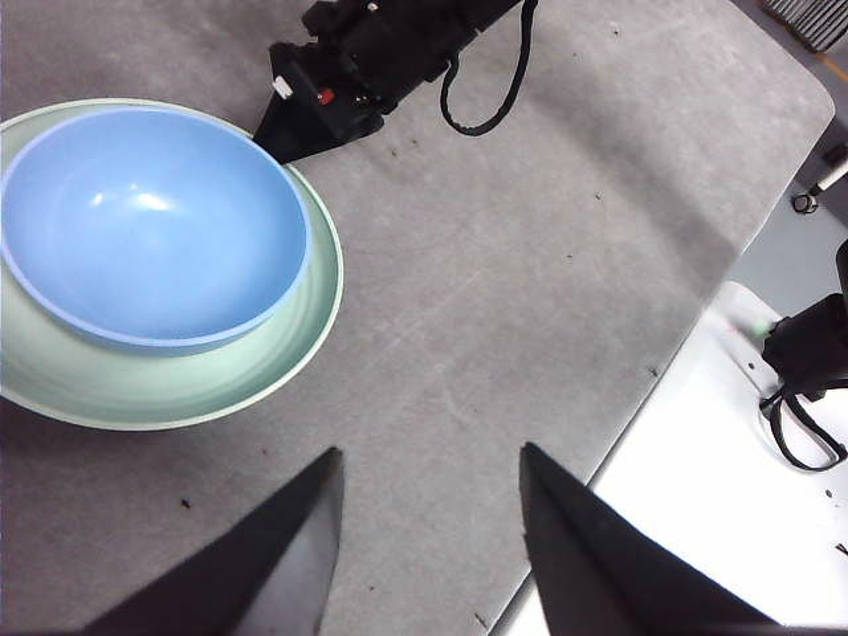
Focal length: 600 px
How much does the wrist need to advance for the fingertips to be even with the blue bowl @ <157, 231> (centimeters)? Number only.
21.1
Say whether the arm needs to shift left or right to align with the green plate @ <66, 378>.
left
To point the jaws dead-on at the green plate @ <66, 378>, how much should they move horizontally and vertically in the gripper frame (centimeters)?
left: 16.3, down: 4.7
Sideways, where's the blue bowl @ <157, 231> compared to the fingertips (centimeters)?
left: 14.7
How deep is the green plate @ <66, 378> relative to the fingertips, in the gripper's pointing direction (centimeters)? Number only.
13.6
